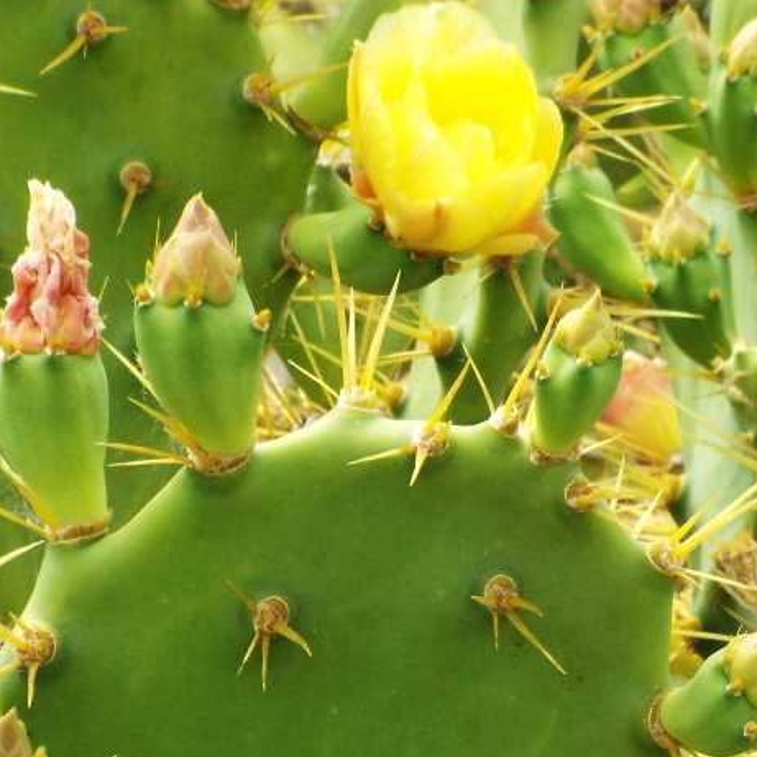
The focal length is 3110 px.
Could you estimate how far the yellow cactus flower at pixel column 450, row 133 is from the camera, in cm?
Answer:
75.7 centimeters
Determine whether the spot at column 66, row 145 or the pink flower bud at pixel column 51, row 284 is closer to the camera.
Answer:
The pink flower bud at pixel column 51, row 284
Estimate the distance from the camera to the green cactus fruit at pixel column 51, row 371. In cm, please.
Answer:
65.1 centimeters
The spot at column 224, row 365 — depth, in cm?
Answer:
66.4 centimeters
How long would a straight line from the pink flower bud at pixel column 51, row 284 to the green cactus fruit at pixel column 51, row 371 be, in cm?
Answer:
1.9 centimeters
How far into the scene is the spot at column 547, row 475, counting from the camera, in cm?
Answer:
70.8 centimeters
